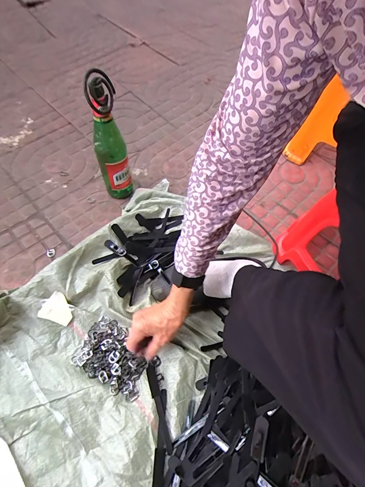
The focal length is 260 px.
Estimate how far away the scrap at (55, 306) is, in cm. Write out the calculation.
Endpoints: (41, 305), (73, 316)
Actual size ≈ 6.7 cm
Apparent size = √((73 - 41)² + (316 - 305)²) = 34 px
Depth = focal length · actual size / apparent size = 260 · 6.7 / 34 = 51.2 cm
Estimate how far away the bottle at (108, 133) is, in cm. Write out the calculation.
Endpoints: (93, 67), (120, 199)
Actual size ≈ 30.4 cm
Apparent size = √((120 - 93)² + (199 - 67)²) = 135 px
Depth = focal length · actual size / apparent size = 260 · 30.4 / 135 = 58.5 cm
